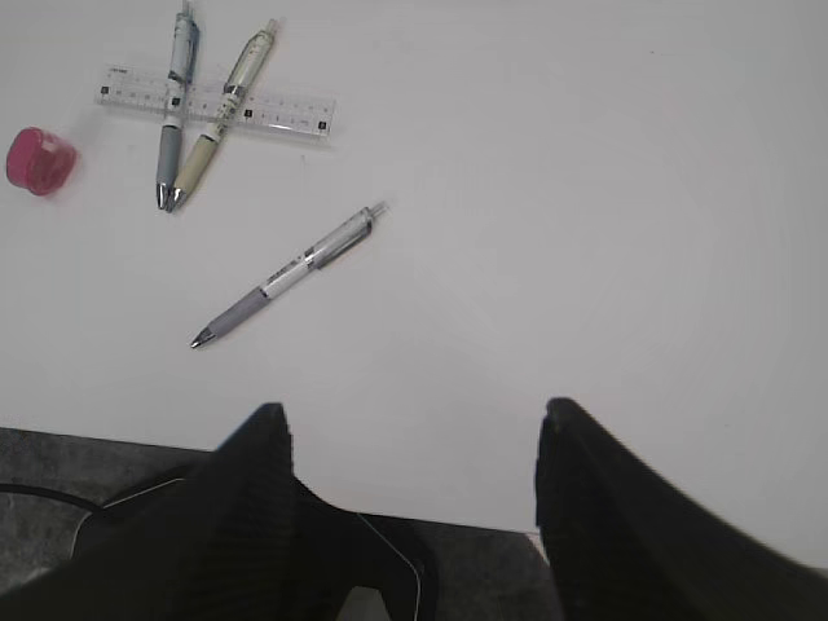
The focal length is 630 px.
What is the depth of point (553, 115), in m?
0.415
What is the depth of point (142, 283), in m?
0.410
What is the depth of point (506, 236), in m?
0.401
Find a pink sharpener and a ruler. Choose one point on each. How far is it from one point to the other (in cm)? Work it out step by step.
Pink sharpener: pixel (40, 159), depth ~ 40.5 cm
Ruler: pixel (291, 115), depth ~ 41.7 cm
Difference across the image ~ 15.9 cm
Depth difference = 41.7 - 40.5 = 1.2 cm
Total distance = sqrt(difference across the image**2 + depth difference**2) = sqrt(15.9**2 + 1.2**2) = 15.9 cm
